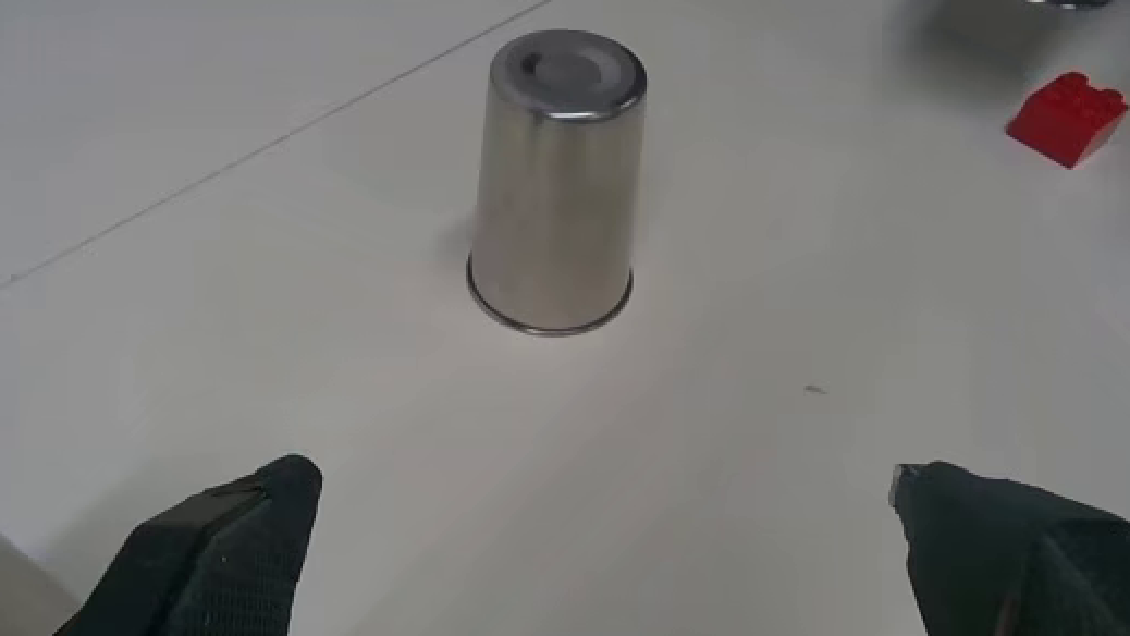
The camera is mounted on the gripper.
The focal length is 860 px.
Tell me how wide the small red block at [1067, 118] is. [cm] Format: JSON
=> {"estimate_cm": 3.5}
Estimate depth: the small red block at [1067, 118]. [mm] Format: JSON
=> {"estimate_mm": 349}
